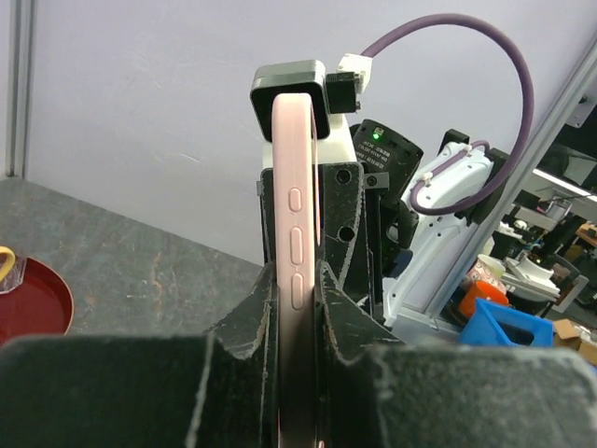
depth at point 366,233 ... 205 mm
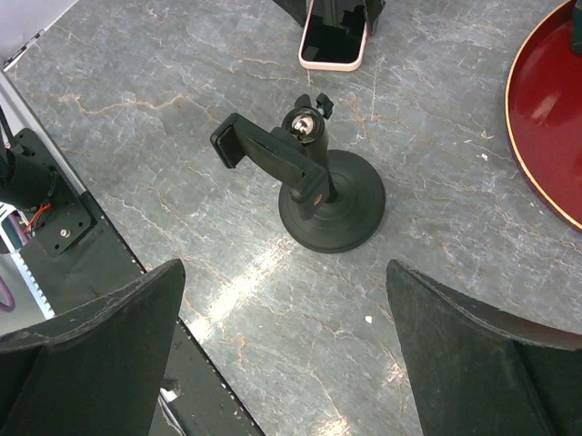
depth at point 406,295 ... 124 mm
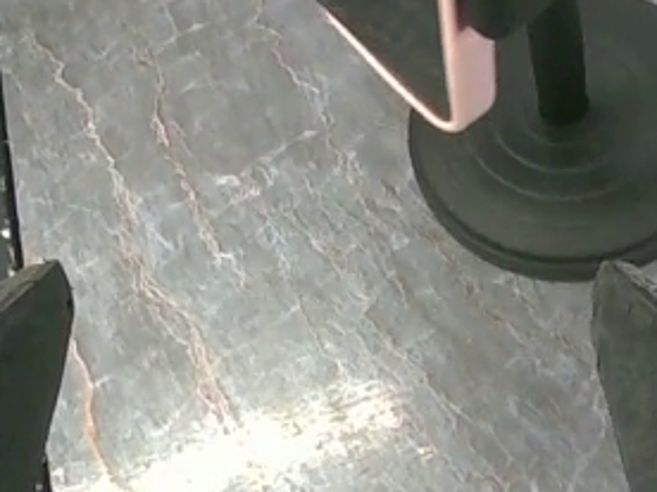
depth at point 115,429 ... 327 mm
